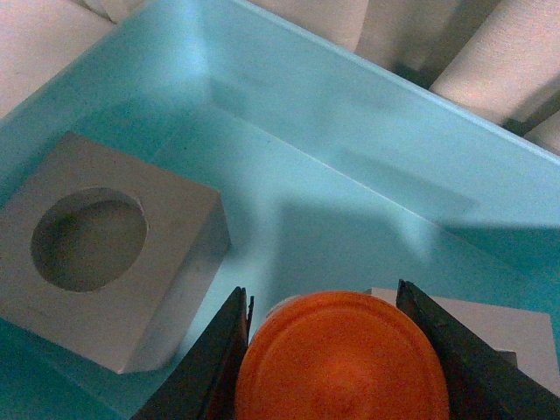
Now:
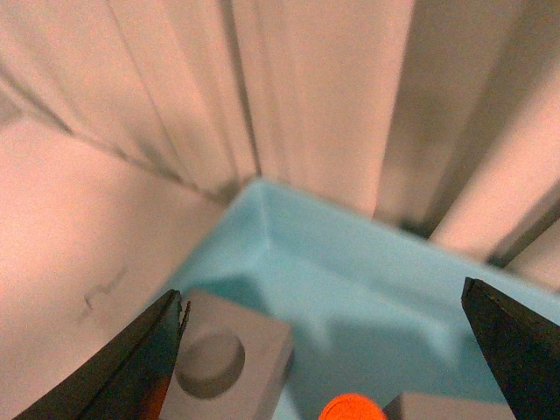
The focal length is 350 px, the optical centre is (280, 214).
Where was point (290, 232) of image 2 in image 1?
[236, 77]
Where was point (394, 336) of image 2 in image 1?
[360, 223]
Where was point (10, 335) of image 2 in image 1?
out of view
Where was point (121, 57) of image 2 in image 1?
out of view
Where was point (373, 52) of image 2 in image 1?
out of view
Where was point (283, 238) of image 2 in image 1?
[227, 88]
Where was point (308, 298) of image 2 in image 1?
[256, 172]
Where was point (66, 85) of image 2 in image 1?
out of view
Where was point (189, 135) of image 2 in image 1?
out of view
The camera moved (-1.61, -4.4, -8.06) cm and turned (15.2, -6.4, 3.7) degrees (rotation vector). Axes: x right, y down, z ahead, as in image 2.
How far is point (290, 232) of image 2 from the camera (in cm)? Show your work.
Match in image 1: (236, 77)
Lens distortion: small
Without the rotation = (236, 77) rotated by (-15.2, 6.4, -3.7) degrees = (272, 178)
Disparity in y = 178 − 232 = -54 px
Pixels from centre = 178 − 214 = -36 px
Depth = (focal length × move down − pixels from centre × move ahead) ÷ disparity = (350 × (-4.4) − (-36) × (-8.06)) ÷ (-54) = (-1540 − 290.16) ÷ (-54) = -1830.16 ÷ (-54) = 33.9 cm
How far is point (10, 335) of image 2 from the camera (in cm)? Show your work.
Match in image 1: out of view, so can't triangulate
Depth ≈ 35.1 cm
